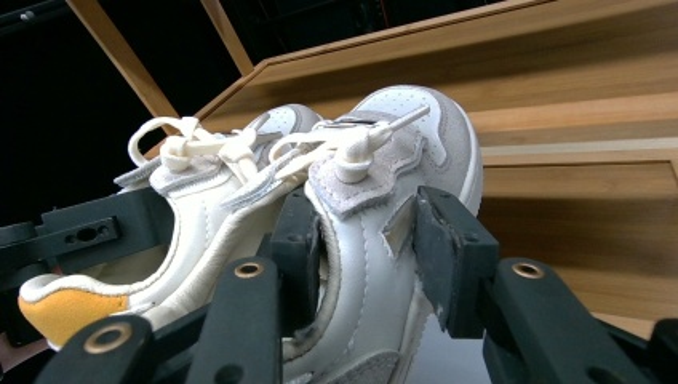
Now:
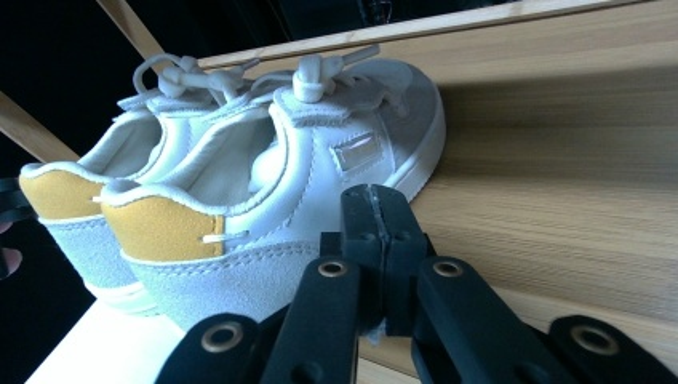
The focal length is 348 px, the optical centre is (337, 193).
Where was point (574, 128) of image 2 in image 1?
[607, 41]
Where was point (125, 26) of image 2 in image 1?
[218, 23]
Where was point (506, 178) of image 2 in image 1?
[565, 68]
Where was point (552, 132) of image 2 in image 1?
[591, 44]
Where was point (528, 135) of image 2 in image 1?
[574, 49]
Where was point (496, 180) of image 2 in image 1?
[558, 70]
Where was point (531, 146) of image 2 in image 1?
[578, 53]
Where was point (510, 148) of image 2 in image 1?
[563, 56]
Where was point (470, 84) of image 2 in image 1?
[519, 35]
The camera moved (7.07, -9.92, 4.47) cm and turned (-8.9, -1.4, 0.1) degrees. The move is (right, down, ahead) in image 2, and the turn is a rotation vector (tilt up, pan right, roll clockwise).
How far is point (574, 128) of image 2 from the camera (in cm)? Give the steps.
Same point in image 1: (607, 41)
Lens distortion: small
With the camera's turn undone = (607, 41) rotated by (8.9, 1.4, -0.1) degrees = (645, -33)
Shift in y = -33 - 128 = -161 px
Pixels from centre = -33 - 193 = -226 px
Depth = (focal length · move down - pixels from centre · move ahead) / shift = (348 · (-9.92) - (-226) · 4.47) / (-161) = (-3452.16 - (-1010.22)) / (-161) = -2441.94 / (-161) = 15.2 cm
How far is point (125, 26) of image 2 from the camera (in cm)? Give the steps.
Same point in image 1: (218, 23)
Lens distortion: small
With the camera's turn undone = (218, 23) rotated by (8.9, 1.4, -0.1) degrees = (216, -48)
Shift in x = 216 - 125 = 91 px
Pixels from centre = 216 - 337 = -121 px
Depth = (focal length · move right - pixels from centre · move ahead) / shift = (348 · 7.07 - (-121) · 4.47) / 91 = (2460.36 - (-540.87)) / 91 = 3001.23 / 91 = 33.0 cm
